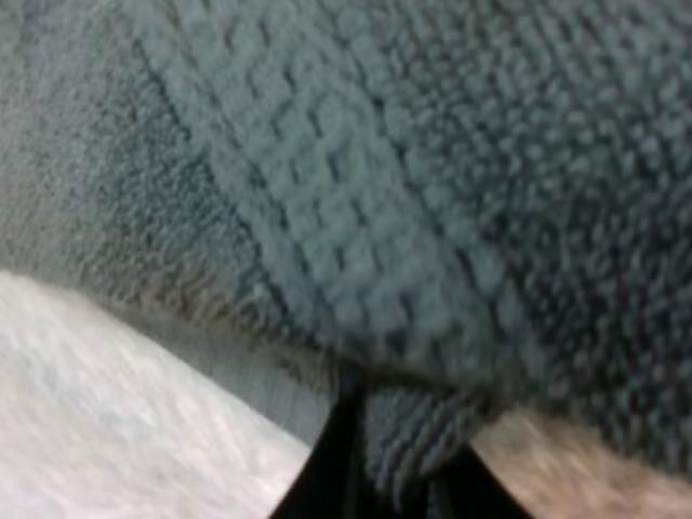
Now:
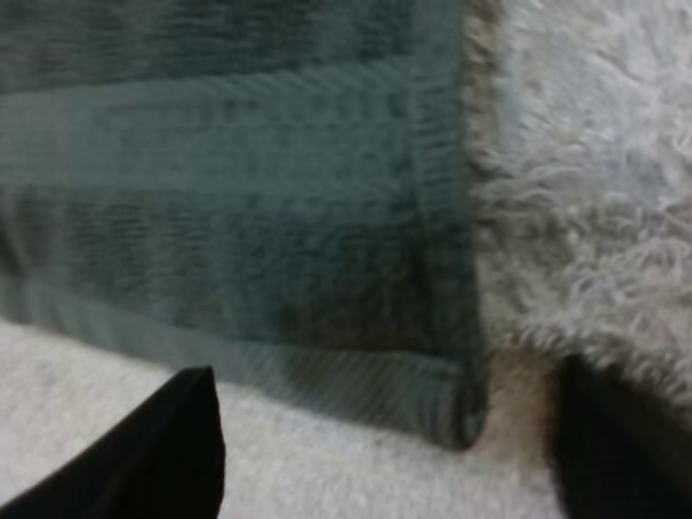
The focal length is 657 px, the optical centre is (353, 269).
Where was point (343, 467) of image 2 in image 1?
out of view
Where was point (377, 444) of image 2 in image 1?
out of view
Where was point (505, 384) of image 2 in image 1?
out of view
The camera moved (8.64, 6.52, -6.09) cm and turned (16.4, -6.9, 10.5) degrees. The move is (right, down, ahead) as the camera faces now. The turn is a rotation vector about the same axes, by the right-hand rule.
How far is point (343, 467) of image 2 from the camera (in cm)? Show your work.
Same point in image 1: out of view, so can't triangulate
Depth by eye ≈ 15.3 cm
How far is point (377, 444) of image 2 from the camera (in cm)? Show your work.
Same point in image 1: out of view, so can't triangulate
Depth by eye ≈ 14.5 cm
